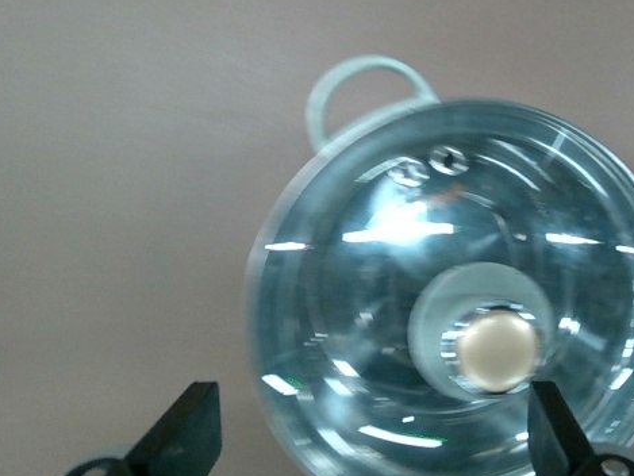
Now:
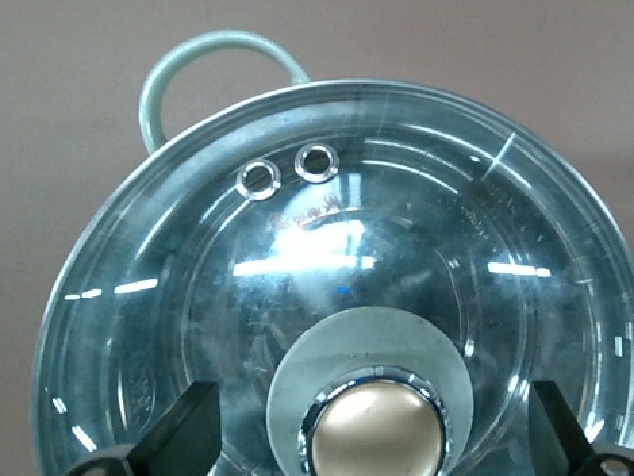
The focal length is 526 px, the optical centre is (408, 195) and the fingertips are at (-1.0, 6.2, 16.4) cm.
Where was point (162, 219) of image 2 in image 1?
[332, 197]
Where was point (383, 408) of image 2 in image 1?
[503, 322]
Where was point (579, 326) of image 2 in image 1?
[617, 291]
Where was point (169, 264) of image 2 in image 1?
[332, 229]
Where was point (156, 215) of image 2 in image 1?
[331, 190]
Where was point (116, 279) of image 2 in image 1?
[297, 239]
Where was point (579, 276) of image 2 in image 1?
[622, 251]
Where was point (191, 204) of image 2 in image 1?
[354, 183]
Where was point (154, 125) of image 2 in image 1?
[323, 126]
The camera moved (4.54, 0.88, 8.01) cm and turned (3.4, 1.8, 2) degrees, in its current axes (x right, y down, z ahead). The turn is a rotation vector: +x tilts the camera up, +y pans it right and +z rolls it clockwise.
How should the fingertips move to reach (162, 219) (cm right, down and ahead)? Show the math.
Match in image 1: (332, 197)
Lens distortion: small
Without the rotation = (332, 197) rotated by (-3.4, -1.8, -2) degrees = (316, 231)
Parallax in x = 316 - 162 = 154 px
Pixels from centre = 316 - 408 = -92 px
Depth = (focal length * move right - pixels from centre * move ahead) / parallax = (526 * 4.54 - (-92) * 8.01) / 154 = (2388.04 - (-736.92)) / 154 = 3124.96 / 154 = 20.3 cm
Right of the camera = (x - centre x) * depth / focal length = (162 - 408) * 20.3 / 526 = -9.5 cm
Down from the camera = (y - centre y) * depth / focal length = (219 - 195) * 20.3 / 526 = 0.9 cm
From the fingertips = (right, down, depth) - fingertips = (-9.5, 0.9, 20.3) - (-1.0, 6.2, 16.4) = (-8.5, -5.3, 3.9) cm
Would the fingertips close on that exact spot? no
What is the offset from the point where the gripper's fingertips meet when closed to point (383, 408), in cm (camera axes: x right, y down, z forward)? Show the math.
Match in image 1: (503, 322)
Lens distortion: small
Without the rotation = (503, 322) rotated by (-3.4, -1.8, -2) degrees = (492, 352)
Parallax in x = 492 - 383 = 109 px
Pixels from centre = 492 - 408 = 84 px
Depth = (focal length * move right - pixels from centre * move ahead) / parallax = (526 * 4.54 - 84 * 8.01) / 109 = (2388.04 - 672.84) / 109 = 1715.2 / 109 = 15.7 cm
Right of the camera = (x - centre x) * depth / focal length = (383 - 408) * 15.7 / 526 = -0.7 cm
Down from the camera = (y - centre y) * depth / focal length = (408 - 195) * 15.7 / 526 = 6.4 cm
From the fingertips = (right, down, depth) - fingertips = (-0.7, 6.4, 15.7) - (-1.0, 6.2, 16.4) = (0.3, 0.2, -0.7) cm
Would the fingertips close on that exact spot? yes
